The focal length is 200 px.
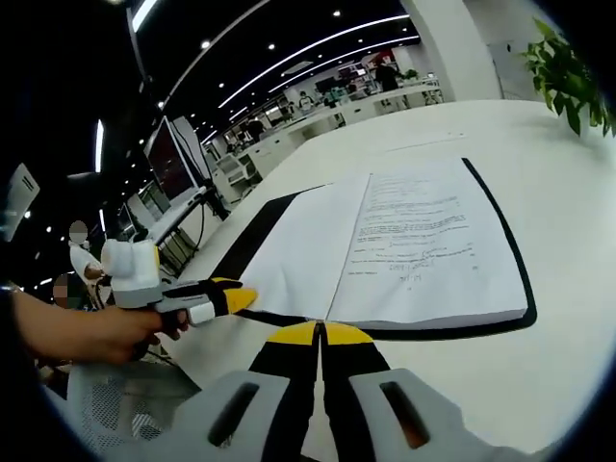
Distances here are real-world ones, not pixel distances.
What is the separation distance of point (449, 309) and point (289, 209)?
0.362 meters

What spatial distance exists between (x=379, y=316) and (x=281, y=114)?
645.3 centimetres

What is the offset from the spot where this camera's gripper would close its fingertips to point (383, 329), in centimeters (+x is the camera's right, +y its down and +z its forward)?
(5.5, 1.9, 3.1)

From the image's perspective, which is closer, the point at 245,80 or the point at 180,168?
the point at 180,168

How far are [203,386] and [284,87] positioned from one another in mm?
6756

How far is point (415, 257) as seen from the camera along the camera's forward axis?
18.5 cm

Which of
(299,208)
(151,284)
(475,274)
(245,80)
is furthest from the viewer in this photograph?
(245,80)

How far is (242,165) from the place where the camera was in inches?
115.17

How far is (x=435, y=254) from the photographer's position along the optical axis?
17.4cm

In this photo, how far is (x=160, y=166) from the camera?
529 millimetres

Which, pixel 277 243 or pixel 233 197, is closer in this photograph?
pixel 277 243

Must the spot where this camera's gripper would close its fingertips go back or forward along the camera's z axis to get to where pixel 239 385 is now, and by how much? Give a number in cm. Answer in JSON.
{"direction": "back", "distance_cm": 7.7}

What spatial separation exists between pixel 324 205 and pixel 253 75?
575.4 centimetres

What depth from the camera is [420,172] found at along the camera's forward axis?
29.8 cm

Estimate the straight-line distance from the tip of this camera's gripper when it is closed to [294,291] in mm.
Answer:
109

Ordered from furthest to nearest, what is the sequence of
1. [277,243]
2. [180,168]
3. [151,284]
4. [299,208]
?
1. [180,168]
2. [299,208]
3. [277,243]
4. [151,284]

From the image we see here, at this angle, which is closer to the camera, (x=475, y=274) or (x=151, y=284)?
(x=475, y=274)

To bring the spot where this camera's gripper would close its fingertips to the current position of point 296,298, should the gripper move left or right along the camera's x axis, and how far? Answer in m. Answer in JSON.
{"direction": "left", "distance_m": 0.025}

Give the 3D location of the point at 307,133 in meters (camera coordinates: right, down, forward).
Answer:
(-0.127, -1.616, 2.896)

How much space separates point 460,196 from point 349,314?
20.4 centimetres

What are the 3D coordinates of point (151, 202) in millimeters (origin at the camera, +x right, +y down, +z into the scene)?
(-4498, -928, 4184)

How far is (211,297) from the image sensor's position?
206 millimetres

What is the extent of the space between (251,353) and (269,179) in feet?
2.178

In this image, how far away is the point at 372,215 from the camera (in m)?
0.270

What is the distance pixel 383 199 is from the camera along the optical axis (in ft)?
0.938

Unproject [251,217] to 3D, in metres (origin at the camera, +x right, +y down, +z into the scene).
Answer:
(-0.167, -0.051, 0.513)

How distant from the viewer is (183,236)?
1691 millimetres
